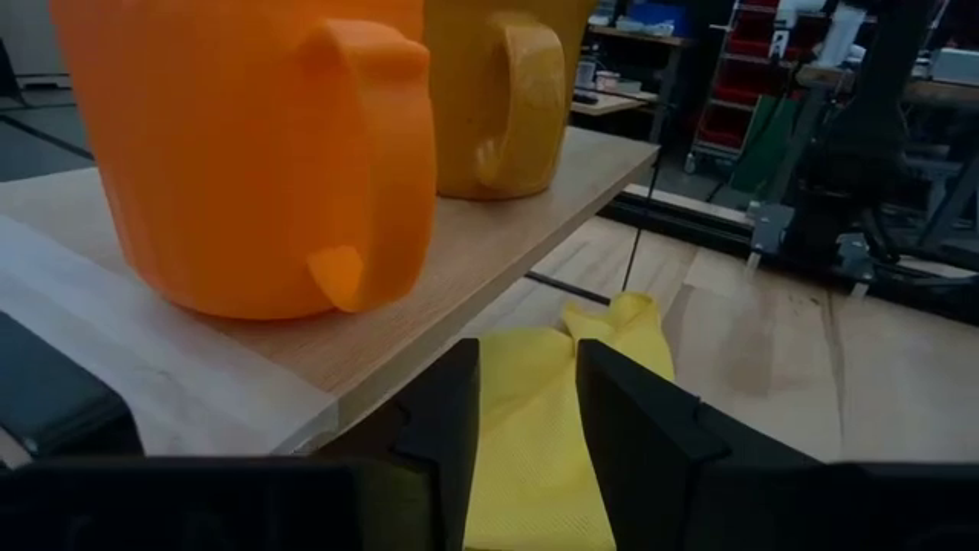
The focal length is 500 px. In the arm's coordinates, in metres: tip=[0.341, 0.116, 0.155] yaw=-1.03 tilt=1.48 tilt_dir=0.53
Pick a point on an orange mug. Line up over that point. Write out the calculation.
Orange mug: pixel (231, 146)
Going straight down, the gripper lands at: (524, 437)
Gap right in the image ≈ -0.073 m
Gap up in the image ≈ 0.019 m
Image right, in the arm's axes = (cos(yaw), sin(yaw)) = (cos(-1.03), sin(-1.03)) = (0.515, -0.857)
Image up, in the arm's axes = (-sin(yaw), cos(yaw)) = (0.857, 0.515)
Move = gap right · image right + gap up · image up = -0.073 · (0.515, -0.857) + 0.019 · (0.857, 0.515) = (-0.021, 0.072) m
Goal = tip + move = (0.341, 0.116) + (-0.021, 0.072) = (0.320, 0.188) m
Length of the move = √((-0.021)² + 0.072²) = 0.075 m
Lined up before the move (within 0.02 m)? 0.075 ≥ 0.02, so no
